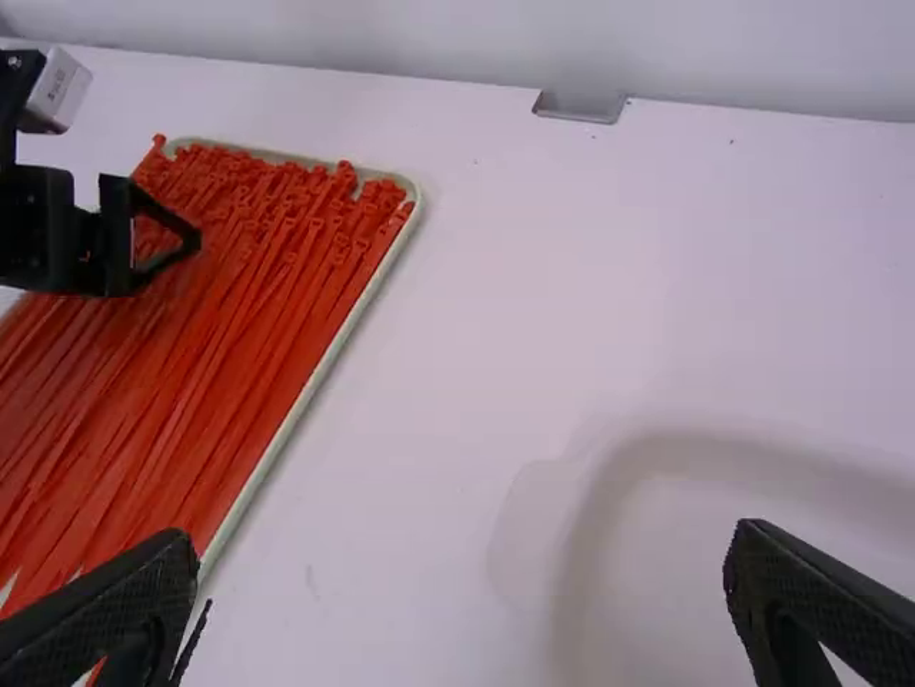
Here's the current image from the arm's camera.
Aligning the claw with the small grey bracket in the gripper's own frame takes 6.9 centimeters right and 5.6 centimeters up.
Looking down the gripper's axis, the fingertips are behind the small grey bracket by 39.3 centimeters.
